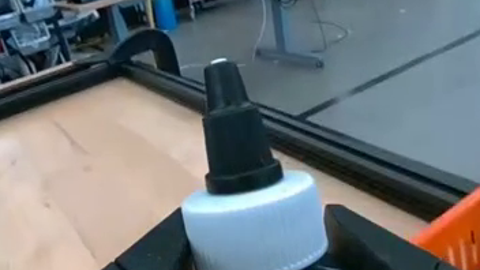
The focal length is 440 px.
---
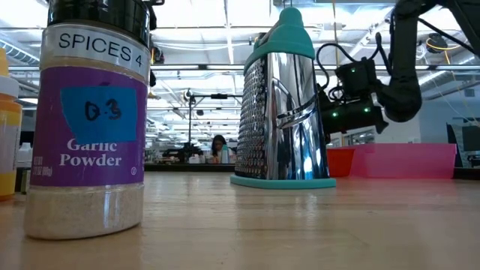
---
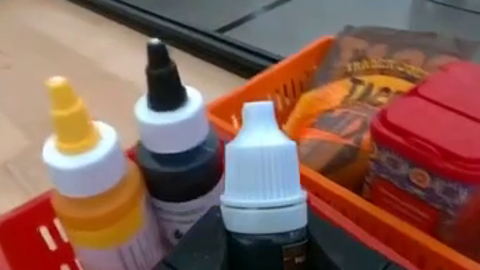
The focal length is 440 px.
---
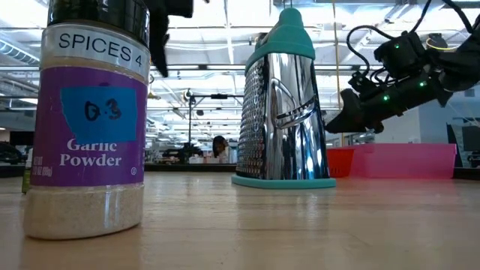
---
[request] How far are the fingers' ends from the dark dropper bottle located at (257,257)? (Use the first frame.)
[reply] Measured at the fingertips, my distance to the dark dropper bottle located at (257,257) is 2.8cm.
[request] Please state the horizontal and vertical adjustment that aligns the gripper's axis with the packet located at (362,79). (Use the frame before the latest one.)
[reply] For a straight-on approach to the packet located at (362,79), shift the end effector 7.4cm to the right and 0.3cm up.
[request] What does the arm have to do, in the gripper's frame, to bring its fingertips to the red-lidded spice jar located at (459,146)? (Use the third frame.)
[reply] Along the gripper's own axes, the red-lidded spice jar located at (459,146) is offset from the fingertips by 7.3cm to the right, 0.3cm up and 4.5cm forward.
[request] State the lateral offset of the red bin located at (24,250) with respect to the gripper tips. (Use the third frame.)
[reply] I need to move sideways to line up with the red bin located at (24,250), and the move is 9.3cm to the left.
